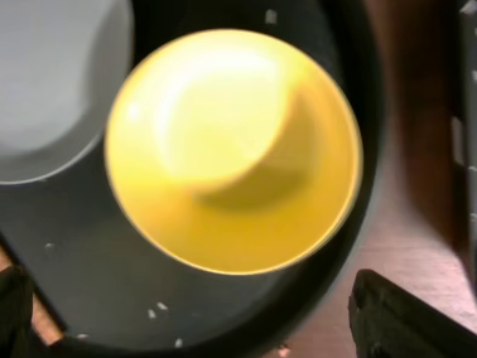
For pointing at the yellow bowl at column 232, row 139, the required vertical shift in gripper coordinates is down.
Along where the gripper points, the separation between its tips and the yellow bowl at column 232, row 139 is 14.3 cm.
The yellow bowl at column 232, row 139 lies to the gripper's right.
